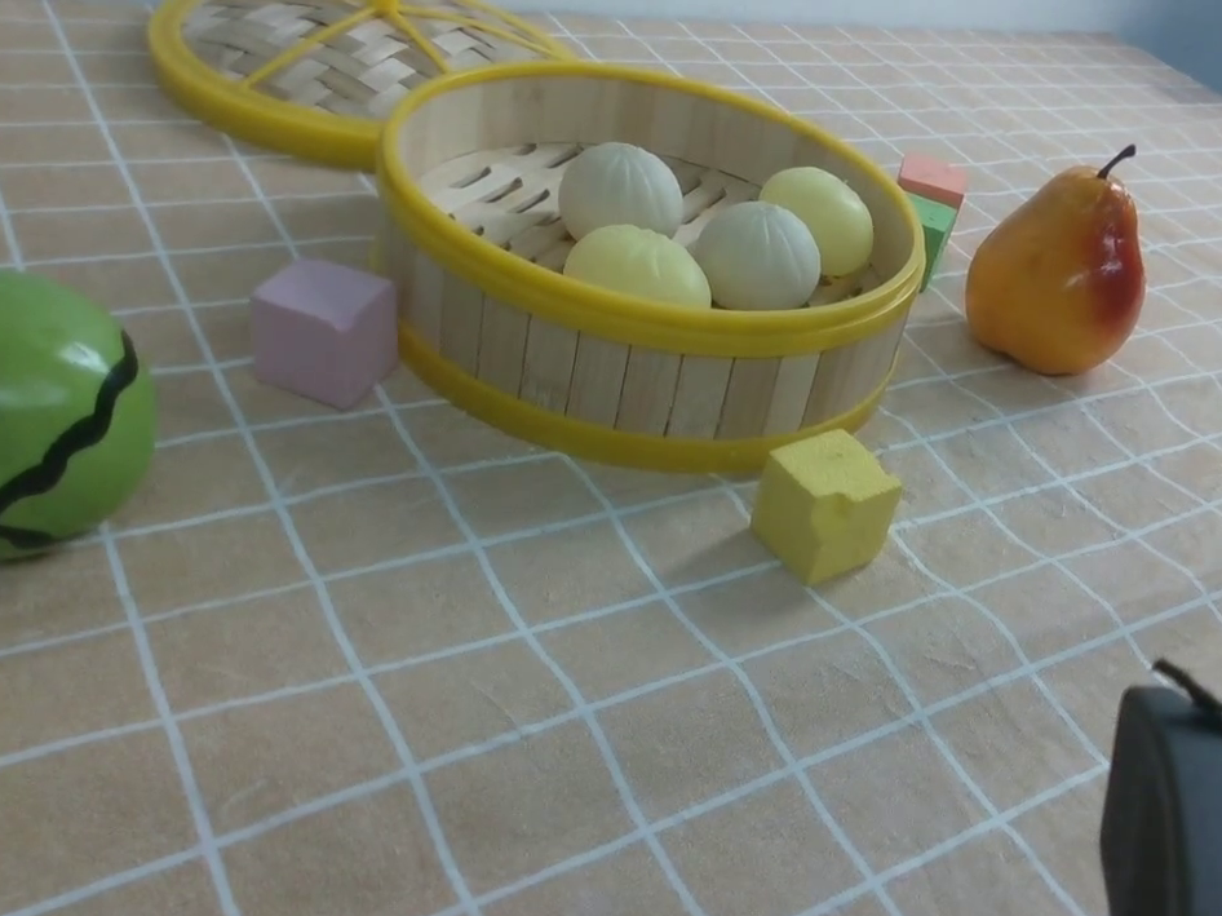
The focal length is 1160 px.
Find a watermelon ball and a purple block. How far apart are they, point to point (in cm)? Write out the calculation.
Watermelon ball: pixel (49, 395), depth: about 29.1 cm
Purple block: pixel (324, 308), depth: about 39.2 cm
Offset in the image plane: about 4.7 cm
Depth offset = 39.2 - 29.1 = 10.1 cm
Straight-line distance = sqrt(offset in the image plane^2 + depth offset^2) = sqrt(4.7^2 + 10.1^2) = 11.1 cm
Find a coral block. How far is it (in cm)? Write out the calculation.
Position in the image: (928, 176)
Opposite edges: (900, 166), (964, 192)
Apparent size = sqrt((964 - 900)^2 + (192 - 166)^2) = 69 px
Physical size: about 3.7 cm
Depth = focal length * physical size / apparent size = 1160 * 3.7 / 69 = 62.2 cm
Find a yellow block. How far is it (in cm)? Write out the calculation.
Position in the image: (824, 508)
Opposite edges: (773, 554), (871, 456)
Apparent size = sqrt((871 - 773)^2 + (554 - 456)^2) = 139 px
Physical size: about 4.8 cm
Depth = focal length * physical size / apparent size = 1160 * 4.8 / 139 = 40.1 cm
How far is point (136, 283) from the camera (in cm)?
43.8
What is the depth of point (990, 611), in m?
0.41
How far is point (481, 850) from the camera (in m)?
0.29
